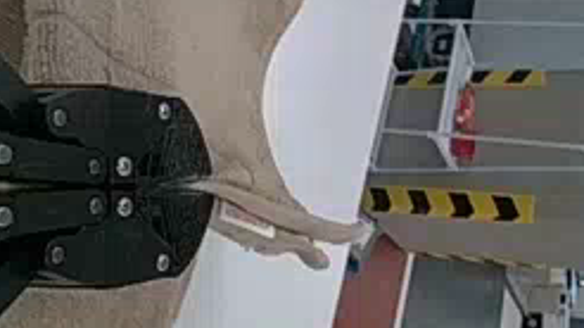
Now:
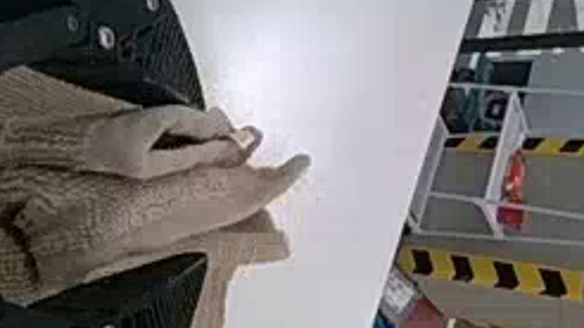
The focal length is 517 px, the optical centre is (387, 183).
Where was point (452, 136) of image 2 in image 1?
[401, 74]
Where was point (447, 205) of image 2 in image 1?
[400, 141]
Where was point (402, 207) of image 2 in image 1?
[372, 125]
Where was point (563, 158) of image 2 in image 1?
[510, 89]
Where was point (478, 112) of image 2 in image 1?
[425, 49]
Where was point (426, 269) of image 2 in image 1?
[384, 206]
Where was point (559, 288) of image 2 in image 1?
[511, 213]
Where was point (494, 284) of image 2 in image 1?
[451, 214]
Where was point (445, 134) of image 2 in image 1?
[395, 71]
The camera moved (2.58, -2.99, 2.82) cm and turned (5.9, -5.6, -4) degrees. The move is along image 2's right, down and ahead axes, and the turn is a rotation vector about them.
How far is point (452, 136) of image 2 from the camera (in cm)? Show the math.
Match in image 1: (401, 74)
Lens distortion: small
Without the rotation = (401, 74) rotated by (-5.9, 5.6, 4) degrees = (457, 131)
Disparity in x = 457 - 452 = 5 px, too small to triangulate
Depth by eye ≈ 256.3 cm
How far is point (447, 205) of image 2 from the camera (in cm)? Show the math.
Match in image 1: (400, 141)
Lens distortion: small
Without the rotation = (400, 141) rotated by (-5.9, 5.6, 4) degrees = (452, 197)
Disparity in y = 197 - 205 = -8 px, too small to triangulate
Depth by eye ≈ 232.6 cm
